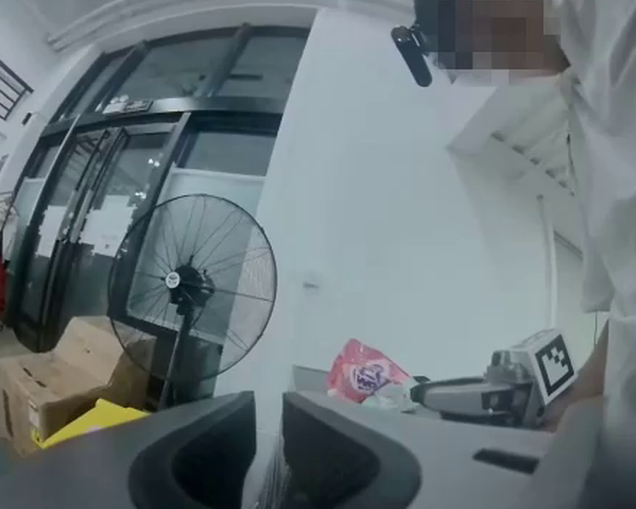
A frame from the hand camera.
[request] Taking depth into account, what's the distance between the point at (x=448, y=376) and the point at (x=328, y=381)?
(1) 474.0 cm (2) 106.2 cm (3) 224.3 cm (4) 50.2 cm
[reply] (2)
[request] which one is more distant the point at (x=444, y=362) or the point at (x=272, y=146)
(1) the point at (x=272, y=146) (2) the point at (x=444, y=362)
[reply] (1)
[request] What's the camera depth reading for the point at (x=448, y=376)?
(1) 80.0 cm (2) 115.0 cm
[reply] (2)
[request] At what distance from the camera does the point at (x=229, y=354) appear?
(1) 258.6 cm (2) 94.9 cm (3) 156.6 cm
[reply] (2)
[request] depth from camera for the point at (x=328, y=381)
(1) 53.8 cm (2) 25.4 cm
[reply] (1)
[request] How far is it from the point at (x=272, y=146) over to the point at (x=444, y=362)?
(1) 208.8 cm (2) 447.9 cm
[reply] (1)
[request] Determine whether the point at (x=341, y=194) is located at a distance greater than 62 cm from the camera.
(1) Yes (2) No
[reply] (1)
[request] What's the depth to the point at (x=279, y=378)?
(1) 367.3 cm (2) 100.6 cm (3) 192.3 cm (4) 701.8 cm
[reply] (2)
